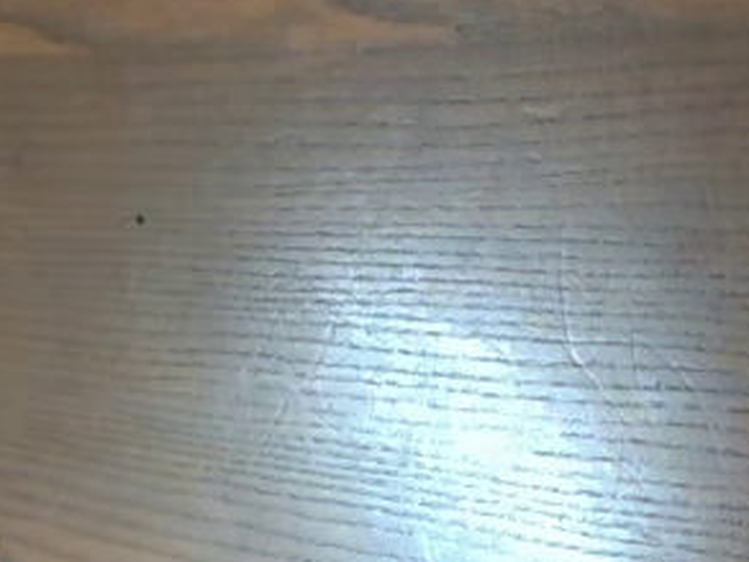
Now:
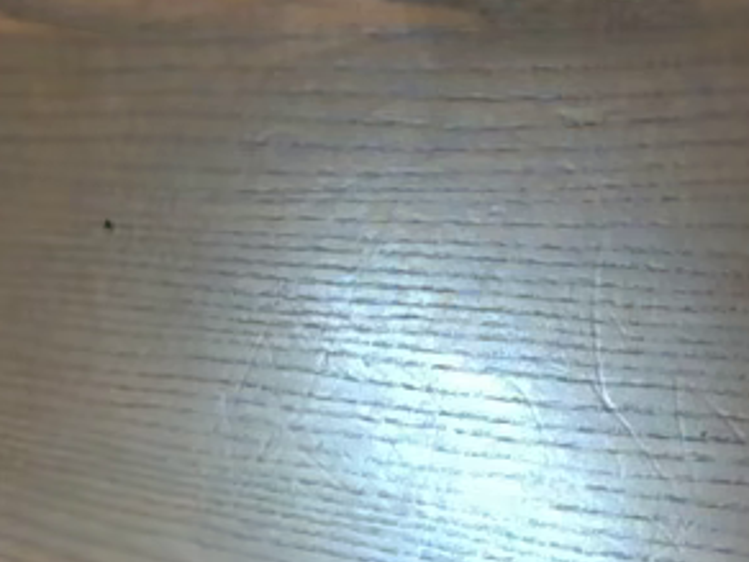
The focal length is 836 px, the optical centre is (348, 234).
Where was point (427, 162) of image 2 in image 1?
[414, 157]
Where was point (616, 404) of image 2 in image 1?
[584, 360]
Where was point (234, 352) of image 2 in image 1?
[252, 328]
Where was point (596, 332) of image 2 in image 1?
[563, 298]
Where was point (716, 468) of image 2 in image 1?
[671, 413]
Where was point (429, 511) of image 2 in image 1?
[426, 462]
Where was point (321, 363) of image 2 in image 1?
[329, 334]
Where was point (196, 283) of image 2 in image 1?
[218, 268]
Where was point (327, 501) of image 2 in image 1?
[336, 457]
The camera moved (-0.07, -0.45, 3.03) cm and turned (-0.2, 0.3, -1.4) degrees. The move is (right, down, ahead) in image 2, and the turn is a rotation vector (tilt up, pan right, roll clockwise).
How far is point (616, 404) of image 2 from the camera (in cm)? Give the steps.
Same point in image 1: (584, 360)
Lens distortion: small
With the camera's turn undone = (584, 360) rotated by (0.2, -0.3, 1.4) degrees = (576, 362)
Shift in y = 362 - 404 = -42 px
Pixels from centre = 362 - 234 = 128 px
Depth = (focal length · move down - pixels from centre · move ahead) / shift = (836 · (-0.45) - 128 · 3.03) / (-42) = (-376.2 - 387.84) / (-42) = -764.04 / (-42) = 18.2 cm
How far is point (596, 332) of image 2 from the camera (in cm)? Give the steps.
Same point in image 1: (563, 298)
Lens distortion: small
With the camera's turn undone = (563, 298) rotated by (0.2, -0.3, 1.4) degrees = (557, 300)
Shift in x = 557 - 596 = -39 px
Pixels from centre = 557 - 348 = 209 px
Depth = (focal length · move right - pixels from centre · move ahead) / shift = (836 · (-0.07) - 209 · 3.03) / (-39) = (-58.52 - 633.27) / (-39) = -691.79 / (-39) = 17.7 cm
